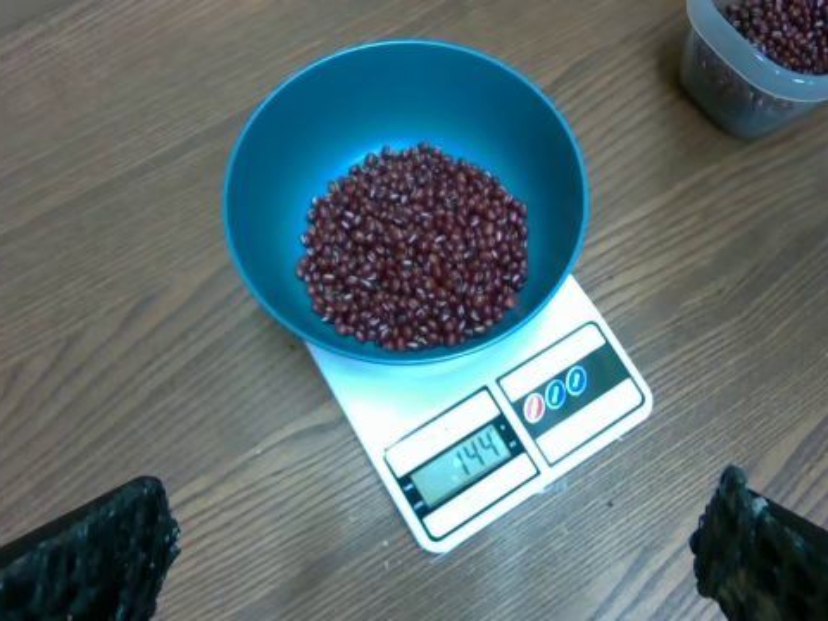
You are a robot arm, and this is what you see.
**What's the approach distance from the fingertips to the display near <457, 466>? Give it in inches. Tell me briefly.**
6.5 inches forward.

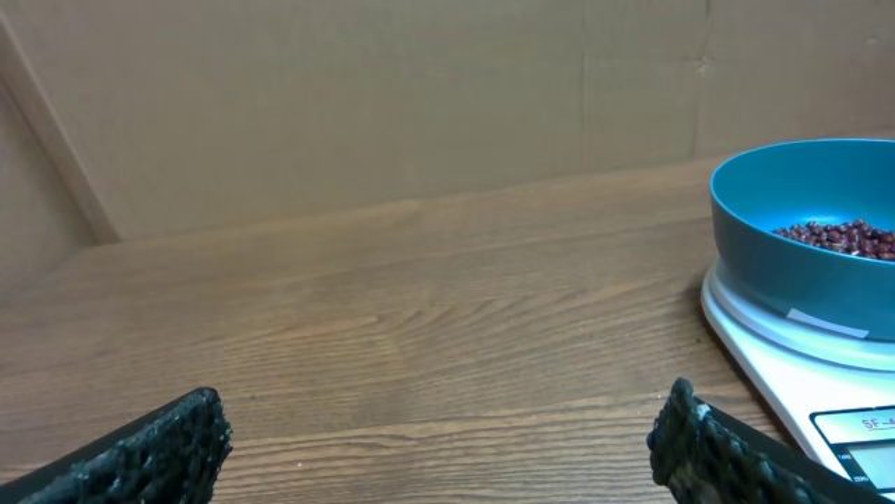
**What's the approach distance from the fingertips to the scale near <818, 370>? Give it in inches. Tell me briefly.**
5.3 inches forward.

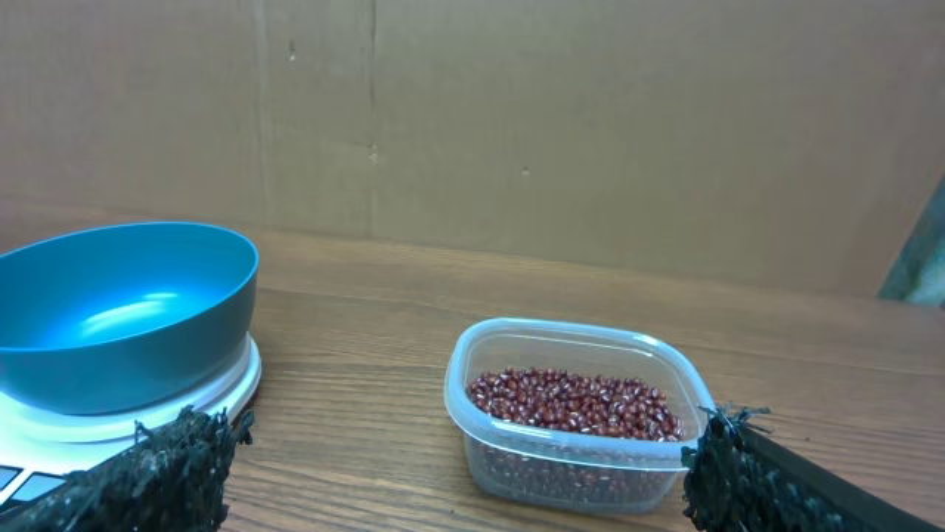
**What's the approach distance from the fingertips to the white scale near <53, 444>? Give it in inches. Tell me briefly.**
5.2 inches forward.

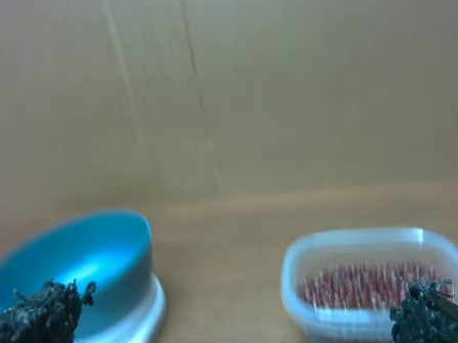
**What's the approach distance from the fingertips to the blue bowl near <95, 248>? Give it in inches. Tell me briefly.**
11.0 inches forward.

